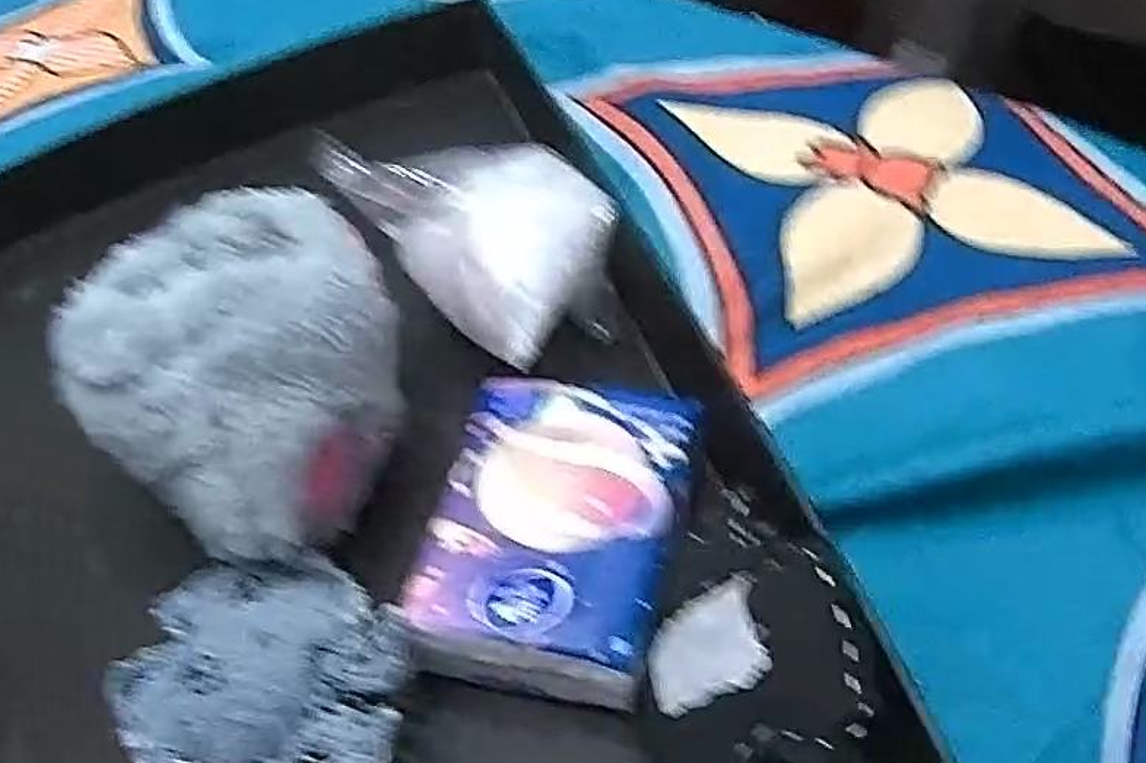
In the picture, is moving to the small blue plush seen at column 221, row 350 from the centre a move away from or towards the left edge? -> towards
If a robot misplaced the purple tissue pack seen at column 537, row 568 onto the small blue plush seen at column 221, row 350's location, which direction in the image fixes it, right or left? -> right
